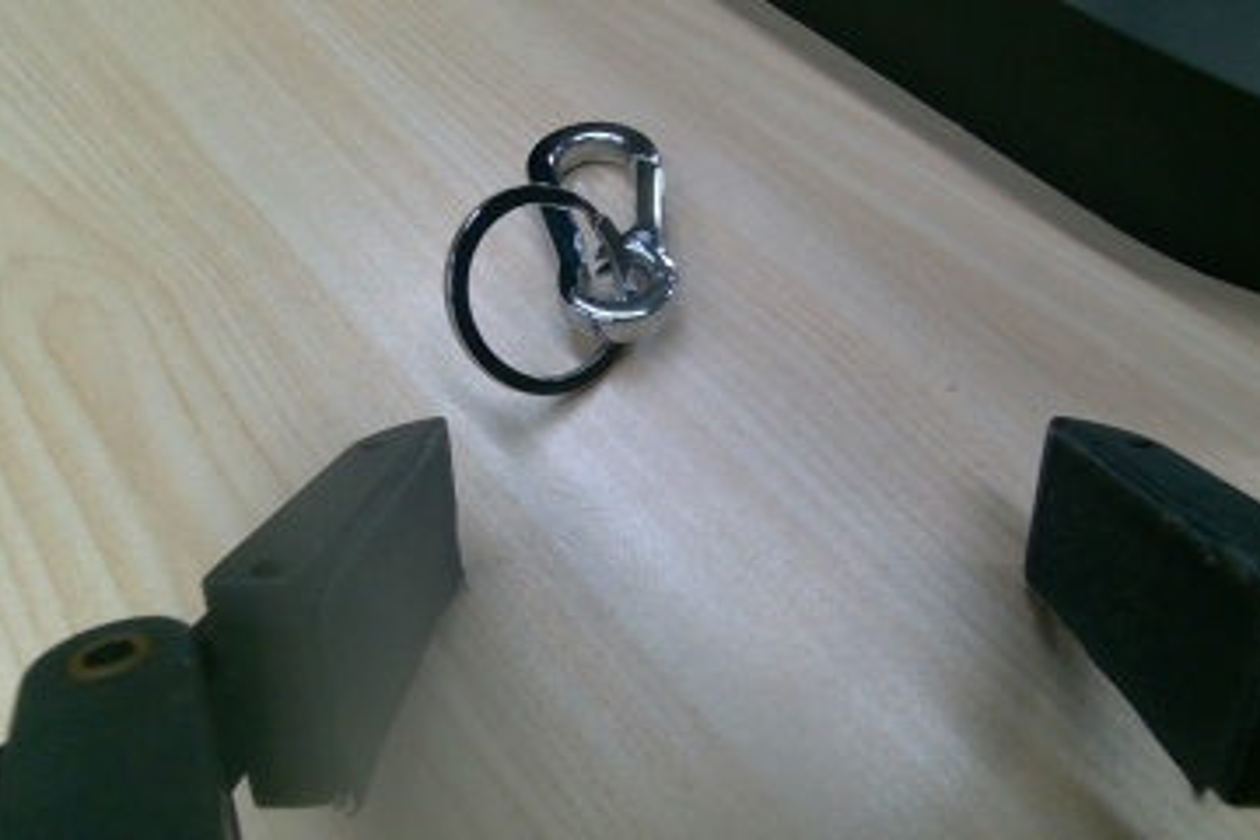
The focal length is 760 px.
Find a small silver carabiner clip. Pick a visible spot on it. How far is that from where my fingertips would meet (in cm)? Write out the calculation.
Where the fingertips would meet: pixel (738, 463), depth: about 11.2 cm
Small silver carabiner clip: pixel (621, 313), depth: about 11.6 cm
Forward = object depth - fingertip depth = 11.6 - 11.2 = 0.4 cm
Right of the fingertips: about -1.7 cm
Down from the fingertips: about -2.3 cm
Straight-line distance = sqrt(forward^2 + right^2 + down^2) = sqrt(0.4^2 + (-1.7)^2 + (-2.3)^2) = 2.9 cm
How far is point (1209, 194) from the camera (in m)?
0.118
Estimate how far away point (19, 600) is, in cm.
10.3
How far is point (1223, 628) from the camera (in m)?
0.064
